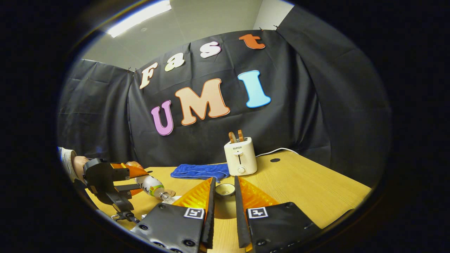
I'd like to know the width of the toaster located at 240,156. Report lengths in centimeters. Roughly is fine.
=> 12 centimeters.
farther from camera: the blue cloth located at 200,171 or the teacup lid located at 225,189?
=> The blue cloth.
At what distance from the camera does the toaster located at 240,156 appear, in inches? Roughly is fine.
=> 18 inches.
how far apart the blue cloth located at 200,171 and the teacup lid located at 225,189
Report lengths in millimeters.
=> 448 millimeters.
